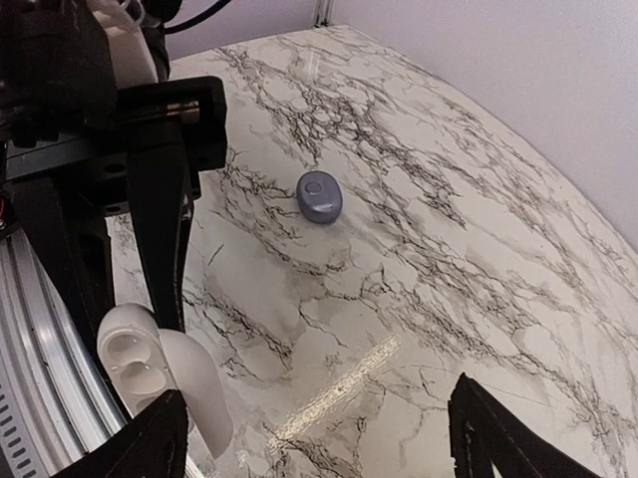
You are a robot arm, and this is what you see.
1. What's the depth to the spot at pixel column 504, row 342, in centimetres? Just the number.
31.4
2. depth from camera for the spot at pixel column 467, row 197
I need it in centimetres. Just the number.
43.0
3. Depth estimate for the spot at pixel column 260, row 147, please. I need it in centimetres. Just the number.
42.5
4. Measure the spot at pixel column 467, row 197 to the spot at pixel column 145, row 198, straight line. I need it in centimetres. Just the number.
42.2
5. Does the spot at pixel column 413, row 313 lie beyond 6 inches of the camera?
yes
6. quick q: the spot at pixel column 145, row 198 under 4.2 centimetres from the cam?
no
